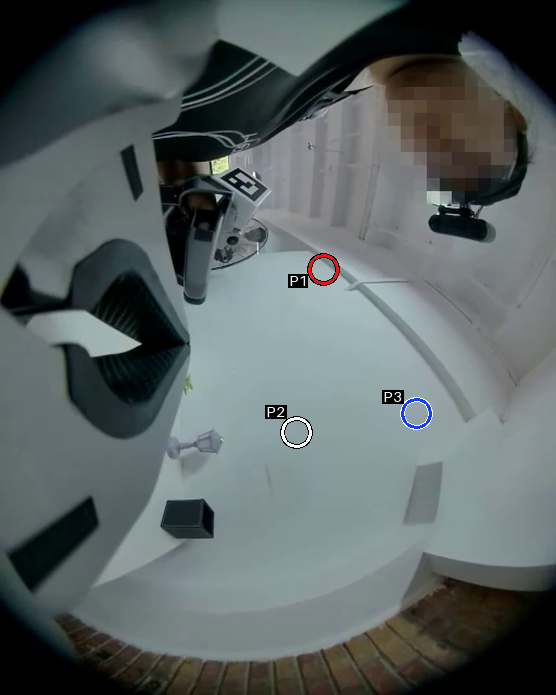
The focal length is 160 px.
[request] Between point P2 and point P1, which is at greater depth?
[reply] point P1
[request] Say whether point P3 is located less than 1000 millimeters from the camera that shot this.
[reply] yes
